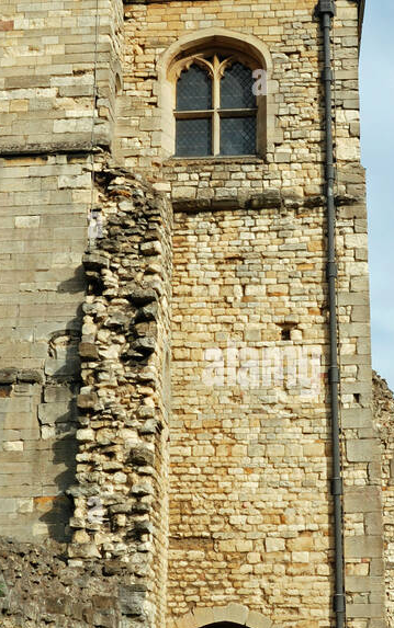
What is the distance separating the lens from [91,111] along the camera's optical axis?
50.3 ft

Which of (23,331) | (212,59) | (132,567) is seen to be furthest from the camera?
(212,59)

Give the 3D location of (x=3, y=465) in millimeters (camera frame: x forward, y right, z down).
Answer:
(13599, -2356, 1853)

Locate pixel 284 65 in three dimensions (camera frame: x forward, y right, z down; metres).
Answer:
(16.42, 1.28, -3.58)

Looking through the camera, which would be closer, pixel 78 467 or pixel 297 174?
pixel 78 467

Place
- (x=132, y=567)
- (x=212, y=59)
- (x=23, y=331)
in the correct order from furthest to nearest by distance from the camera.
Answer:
(x=212, y=59) → (x=23, y=331) → (x=132, y=567)

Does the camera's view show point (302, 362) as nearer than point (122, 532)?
No

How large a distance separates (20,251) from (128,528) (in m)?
4.29

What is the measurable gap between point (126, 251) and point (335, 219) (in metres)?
3.14

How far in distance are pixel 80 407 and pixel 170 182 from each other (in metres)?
4.20

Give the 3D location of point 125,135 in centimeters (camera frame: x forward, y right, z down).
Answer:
(1631, -101, -254)

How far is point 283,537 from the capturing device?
14.1m

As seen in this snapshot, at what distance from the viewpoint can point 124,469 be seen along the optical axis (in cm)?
1275

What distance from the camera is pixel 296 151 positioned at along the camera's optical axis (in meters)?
15.9

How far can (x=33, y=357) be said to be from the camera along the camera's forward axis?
46.3 feet

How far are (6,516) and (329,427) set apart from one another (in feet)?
14.1

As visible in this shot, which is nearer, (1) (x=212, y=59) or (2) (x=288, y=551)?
(2) (x=288, y=551)

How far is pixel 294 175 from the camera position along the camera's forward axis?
51.8ft

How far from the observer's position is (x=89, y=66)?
15617 mm

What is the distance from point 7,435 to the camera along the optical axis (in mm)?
13749

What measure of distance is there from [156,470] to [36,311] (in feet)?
8.94

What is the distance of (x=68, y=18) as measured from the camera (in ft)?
52.2

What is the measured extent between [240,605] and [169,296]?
13.9 ft
